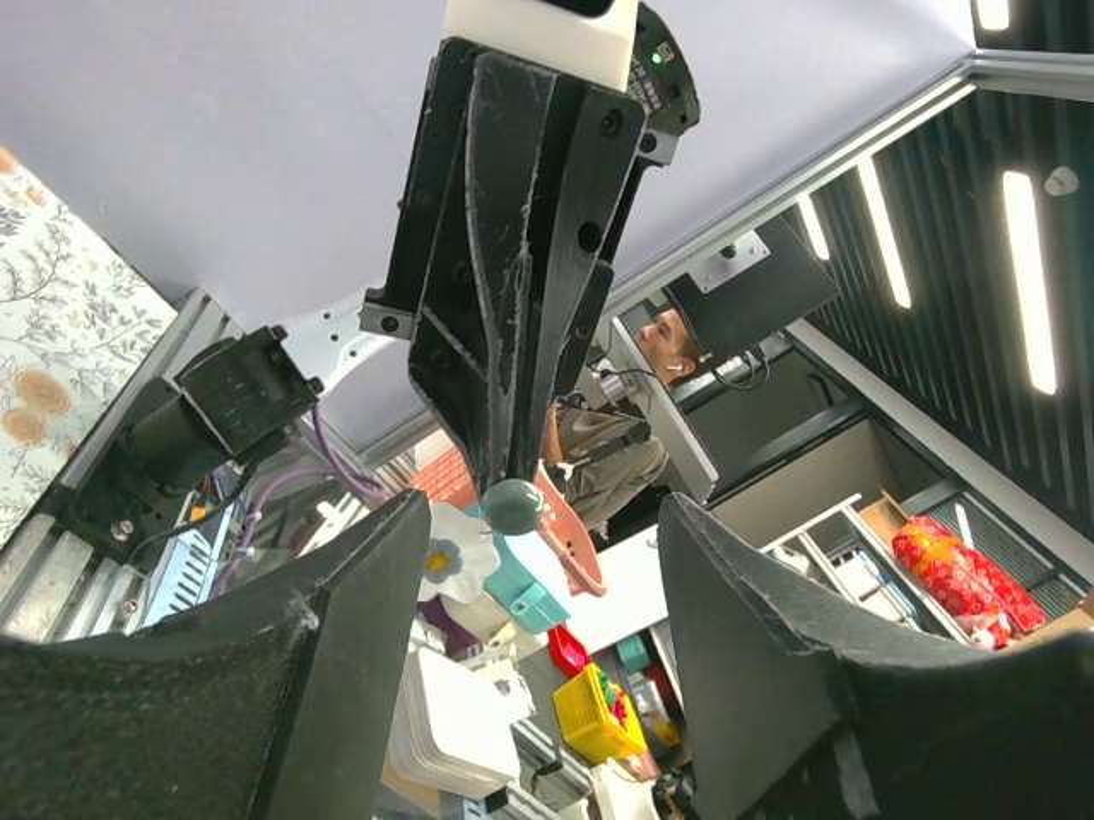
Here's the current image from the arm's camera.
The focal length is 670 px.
> What gripper opening do I need for the small green round stud (cm)?
1.4 cm
> How far does the camera sit from the small green round stud?
[A] 9.3 cm
[B] 15.7 cm
[C] 5.6 cm
B
